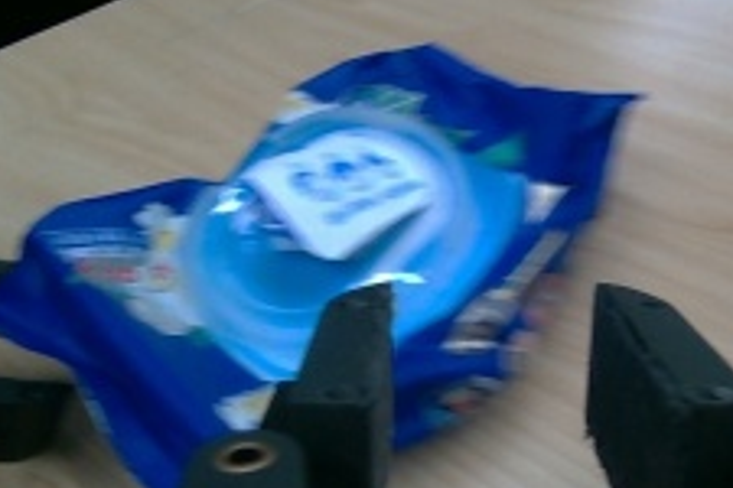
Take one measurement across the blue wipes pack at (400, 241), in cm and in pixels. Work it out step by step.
Actual size ≈ 18.7 cm
Endpoints: (89, 399), (615, 133)
Apparent size = √((615 - 89)² + (399 - 133)²) = 589 px
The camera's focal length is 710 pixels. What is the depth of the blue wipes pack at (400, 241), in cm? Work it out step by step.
Distance = focal length × actual size / apparent size = 710 × 18.7 / 589 = 22.5 cm
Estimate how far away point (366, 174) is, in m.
0.229
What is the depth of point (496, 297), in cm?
20.9
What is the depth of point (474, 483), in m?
0.197
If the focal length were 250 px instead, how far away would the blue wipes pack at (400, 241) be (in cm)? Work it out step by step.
Distance = focal length × actual size / apparent size = 250 × 18.7 / 589 = 7.9 cm
